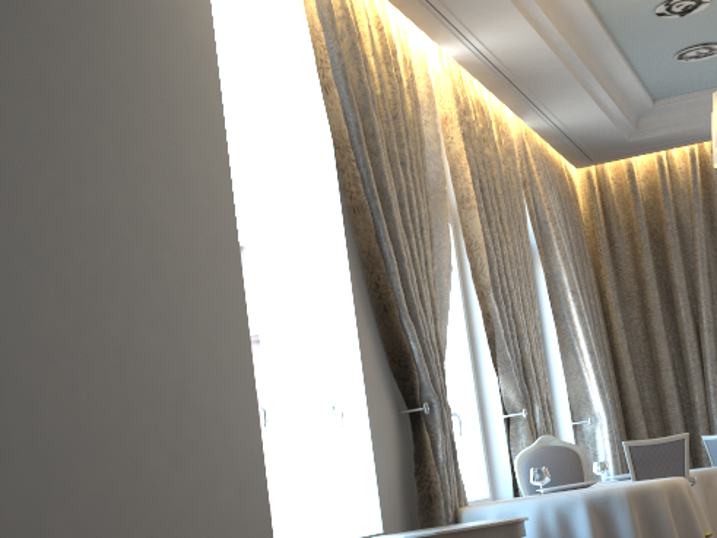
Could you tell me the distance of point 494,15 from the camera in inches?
346

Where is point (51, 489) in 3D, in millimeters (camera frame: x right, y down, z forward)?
(-1030, 742, 4435)

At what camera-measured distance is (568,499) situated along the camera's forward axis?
7.10 meters

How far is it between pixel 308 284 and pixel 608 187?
22.1 feet

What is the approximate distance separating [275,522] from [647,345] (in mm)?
10230

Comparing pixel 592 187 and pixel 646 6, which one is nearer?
pixel 646 6

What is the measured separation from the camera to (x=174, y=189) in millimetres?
5642

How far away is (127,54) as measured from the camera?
548 centimetres

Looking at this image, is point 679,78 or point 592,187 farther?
point 592,187

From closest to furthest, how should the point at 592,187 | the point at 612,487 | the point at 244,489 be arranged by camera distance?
the point at 244,489, the point at 612,487, the point at 592,187

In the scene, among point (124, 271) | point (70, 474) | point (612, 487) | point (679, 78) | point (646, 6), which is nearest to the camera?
point (70, 474)

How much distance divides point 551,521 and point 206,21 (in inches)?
128

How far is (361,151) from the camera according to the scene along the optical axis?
753 cm

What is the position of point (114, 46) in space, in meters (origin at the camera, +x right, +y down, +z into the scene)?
(-0.99, -0.91, 5.40)

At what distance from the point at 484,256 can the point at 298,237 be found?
2404 mm

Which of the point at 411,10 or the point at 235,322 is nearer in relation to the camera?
the point at 235,322

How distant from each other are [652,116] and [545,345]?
247 centimetres

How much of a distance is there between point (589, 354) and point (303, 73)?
17.0ft

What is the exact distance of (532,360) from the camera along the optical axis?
33.2 ft

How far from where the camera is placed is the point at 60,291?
471cm

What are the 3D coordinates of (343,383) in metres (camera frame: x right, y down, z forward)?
(-0.08, 0.65, 7.33)

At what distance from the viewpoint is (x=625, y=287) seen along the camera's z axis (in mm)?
13374

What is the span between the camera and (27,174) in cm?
465
